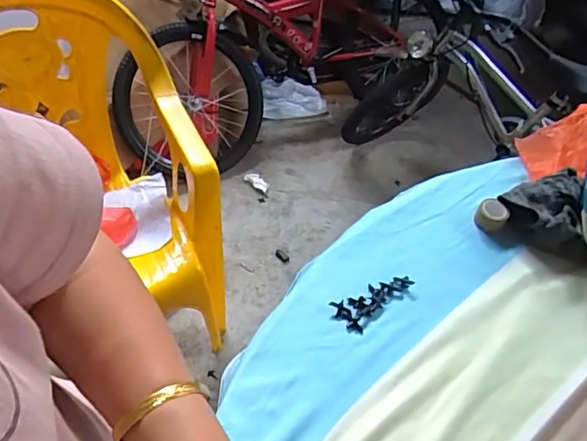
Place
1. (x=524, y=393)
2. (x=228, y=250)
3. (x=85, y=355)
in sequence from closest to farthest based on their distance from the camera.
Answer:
(x=85, y=355), (x=524, y=393), (x=228, y=250)

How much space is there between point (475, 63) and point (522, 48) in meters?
0.299

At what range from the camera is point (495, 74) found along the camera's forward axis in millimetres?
1664

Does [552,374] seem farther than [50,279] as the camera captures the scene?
Yes

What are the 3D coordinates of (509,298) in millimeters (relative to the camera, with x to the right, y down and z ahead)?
(251, 91, 612)

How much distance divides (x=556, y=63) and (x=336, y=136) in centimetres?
85.2

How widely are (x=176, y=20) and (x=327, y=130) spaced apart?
706 millimetres

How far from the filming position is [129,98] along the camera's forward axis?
173.6 cm

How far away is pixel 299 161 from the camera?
78.97 inches

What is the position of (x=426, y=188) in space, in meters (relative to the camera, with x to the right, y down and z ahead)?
(0.185, -0.045, 0.734)

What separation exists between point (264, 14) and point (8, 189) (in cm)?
176.7

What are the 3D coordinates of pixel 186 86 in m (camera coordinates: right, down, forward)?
(-0.365, -0.456, 1.796)

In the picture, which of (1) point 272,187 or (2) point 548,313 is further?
(1) point 272,187

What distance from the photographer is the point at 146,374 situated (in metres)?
0.300

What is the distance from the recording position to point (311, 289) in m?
0.606

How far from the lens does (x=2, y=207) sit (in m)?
0.221

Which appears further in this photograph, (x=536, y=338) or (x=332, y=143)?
(x=332, y=143)

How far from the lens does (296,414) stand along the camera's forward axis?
51.8cm

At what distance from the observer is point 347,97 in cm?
227.8

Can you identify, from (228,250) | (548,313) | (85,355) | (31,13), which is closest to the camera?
(85,355)

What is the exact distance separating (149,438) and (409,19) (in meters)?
2.805

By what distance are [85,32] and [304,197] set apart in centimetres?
94.6

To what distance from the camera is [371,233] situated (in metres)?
0.673
